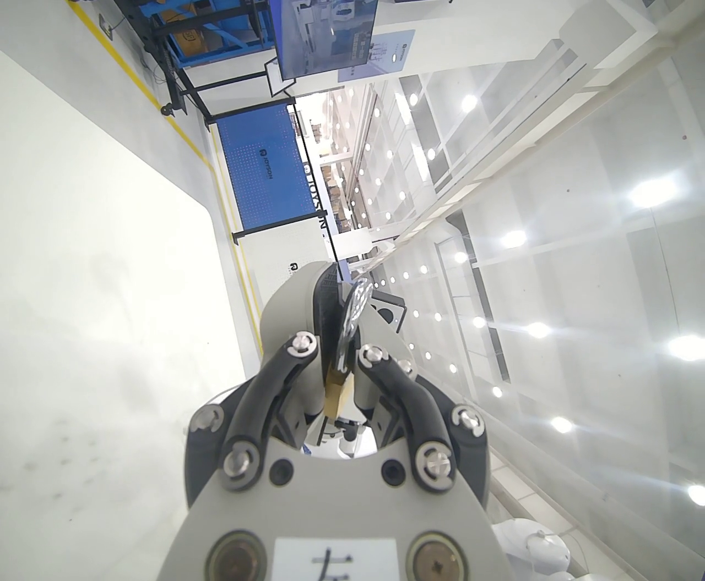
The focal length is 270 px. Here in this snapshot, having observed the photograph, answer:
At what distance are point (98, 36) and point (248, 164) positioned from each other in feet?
5.65

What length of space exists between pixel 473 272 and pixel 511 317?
143.5 centimetres

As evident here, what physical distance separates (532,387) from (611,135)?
5093 millimetres

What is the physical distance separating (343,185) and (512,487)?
32.453 ft

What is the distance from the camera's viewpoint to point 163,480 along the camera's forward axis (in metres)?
0.29

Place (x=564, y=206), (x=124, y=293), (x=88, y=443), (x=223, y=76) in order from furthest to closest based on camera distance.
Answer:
(x=564, y=206)
(x=223, y=76)
(x=124, y=293)
(x=88, y=443)

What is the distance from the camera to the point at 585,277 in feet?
14.33

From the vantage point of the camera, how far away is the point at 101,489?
213 mm

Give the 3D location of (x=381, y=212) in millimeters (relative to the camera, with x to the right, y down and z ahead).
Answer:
(1375, -2722, 9181)

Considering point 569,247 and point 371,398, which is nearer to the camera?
point 371,398

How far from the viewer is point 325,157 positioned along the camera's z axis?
343.43 inches

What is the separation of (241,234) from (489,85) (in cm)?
567.0

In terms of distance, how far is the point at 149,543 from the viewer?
247mm

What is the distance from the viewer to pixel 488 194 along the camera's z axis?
19.166 feet

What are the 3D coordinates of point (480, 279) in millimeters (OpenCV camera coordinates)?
(3535, -291, 6658)

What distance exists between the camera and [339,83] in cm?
299.6

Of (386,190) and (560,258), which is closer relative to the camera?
(560,258)

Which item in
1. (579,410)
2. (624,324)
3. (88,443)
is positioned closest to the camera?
(88,443)

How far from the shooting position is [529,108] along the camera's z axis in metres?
4.17

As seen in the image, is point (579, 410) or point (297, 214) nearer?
point (297, 214)

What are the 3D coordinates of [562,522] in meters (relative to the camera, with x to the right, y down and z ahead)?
(5.002, 5.277, 5.348)

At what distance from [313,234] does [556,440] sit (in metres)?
6.92

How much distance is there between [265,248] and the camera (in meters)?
3.04
